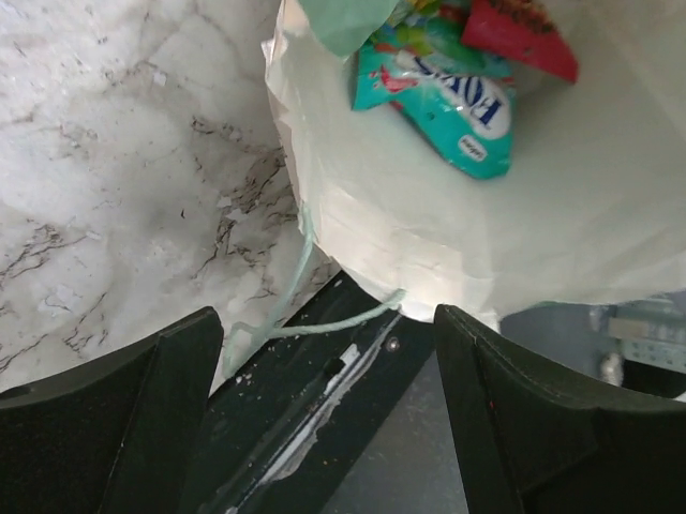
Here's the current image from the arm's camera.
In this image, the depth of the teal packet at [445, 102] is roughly 27 cm.
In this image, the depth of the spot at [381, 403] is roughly 33 cm.
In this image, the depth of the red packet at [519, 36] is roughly 28 cm.
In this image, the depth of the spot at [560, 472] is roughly 6 cm.
